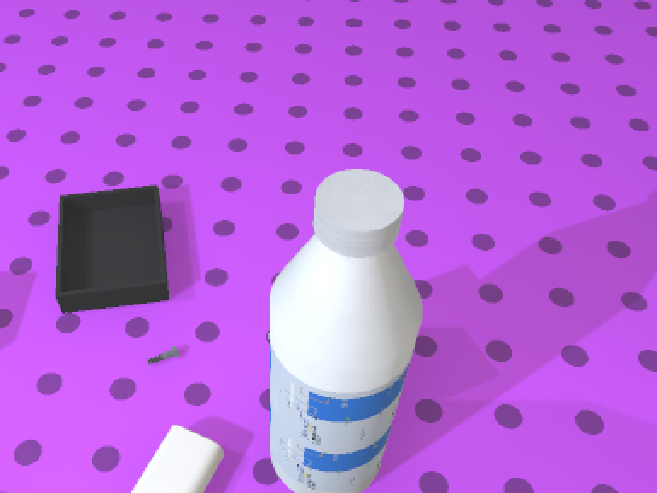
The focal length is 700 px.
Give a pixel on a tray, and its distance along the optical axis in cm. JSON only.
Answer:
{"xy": [111, 249], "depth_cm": 46.7}

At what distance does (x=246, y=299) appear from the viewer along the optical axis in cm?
45.0

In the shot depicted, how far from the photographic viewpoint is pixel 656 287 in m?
0.478

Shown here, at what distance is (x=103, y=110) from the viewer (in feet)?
1.876

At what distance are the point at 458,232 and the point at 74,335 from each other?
0.268m

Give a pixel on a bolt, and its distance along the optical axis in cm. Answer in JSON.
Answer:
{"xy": [164, 355], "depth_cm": 41.1}

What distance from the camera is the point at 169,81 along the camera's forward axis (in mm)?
602

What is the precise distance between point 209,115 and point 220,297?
0.190 m

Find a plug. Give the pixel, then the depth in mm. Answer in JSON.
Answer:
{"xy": [176, 478], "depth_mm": 347}

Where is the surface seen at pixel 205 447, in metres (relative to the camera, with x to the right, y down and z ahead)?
(-0.065, 0.106, 0.359)

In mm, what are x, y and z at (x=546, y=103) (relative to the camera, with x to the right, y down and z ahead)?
(176, -116, 604)

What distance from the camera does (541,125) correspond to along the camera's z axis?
23.00 inches

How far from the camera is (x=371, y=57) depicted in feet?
2.091

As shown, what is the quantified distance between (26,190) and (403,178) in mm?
281

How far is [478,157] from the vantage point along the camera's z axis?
55.4 centimetres

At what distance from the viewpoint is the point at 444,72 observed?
2.056 feet

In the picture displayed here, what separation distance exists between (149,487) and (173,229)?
19.9cm

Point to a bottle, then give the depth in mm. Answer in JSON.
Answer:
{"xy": [342, 340], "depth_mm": 259}
